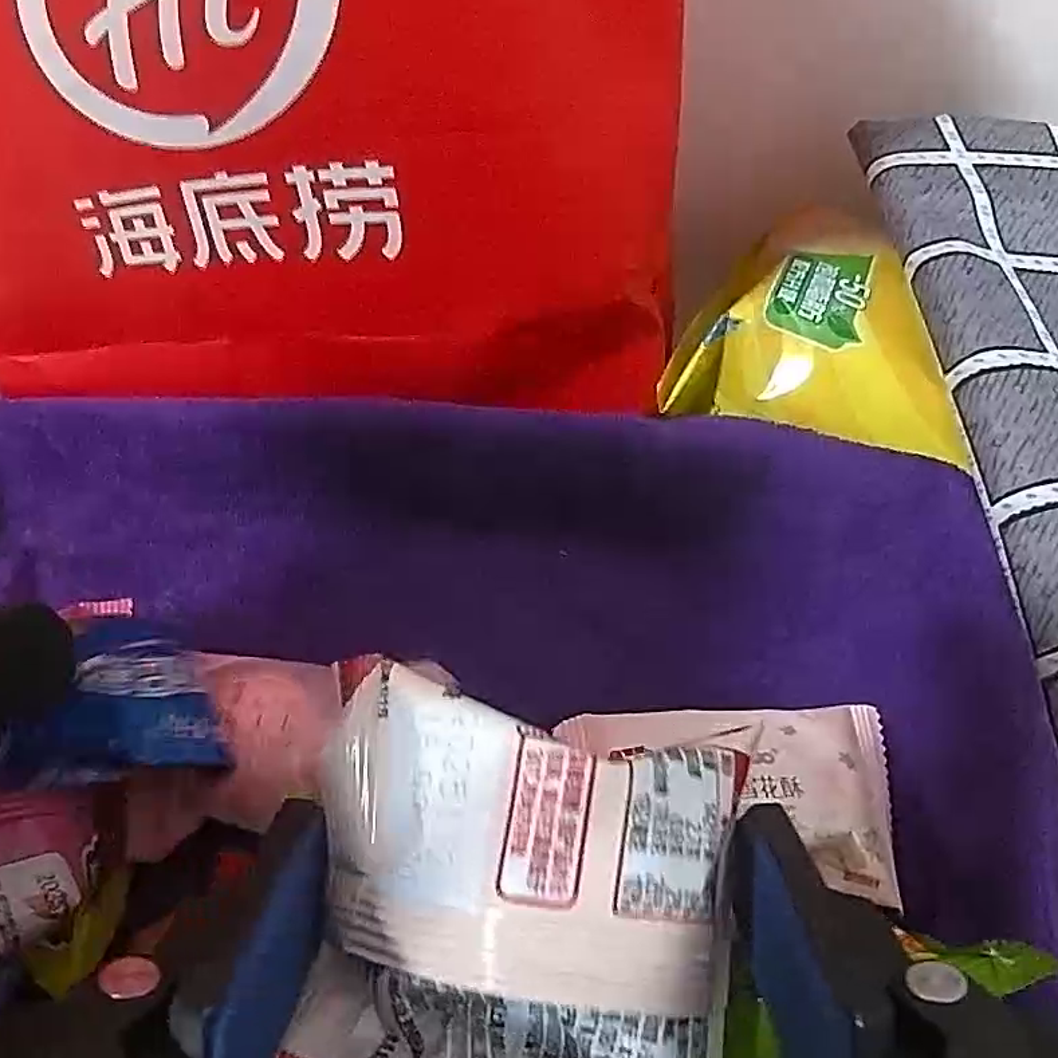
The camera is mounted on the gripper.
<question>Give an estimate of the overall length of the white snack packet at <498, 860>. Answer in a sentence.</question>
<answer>That's around 59 mm.</answer>
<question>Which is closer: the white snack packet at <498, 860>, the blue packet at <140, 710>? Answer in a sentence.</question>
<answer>The white snack packet is closer to the camera.</answer>
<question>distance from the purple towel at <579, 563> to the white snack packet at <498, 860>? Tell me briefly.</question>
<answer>About 119 mm.</answer>
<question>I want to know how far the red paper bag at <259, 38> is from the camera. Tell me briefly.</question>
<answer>Estimated at 141 mm.</answer>
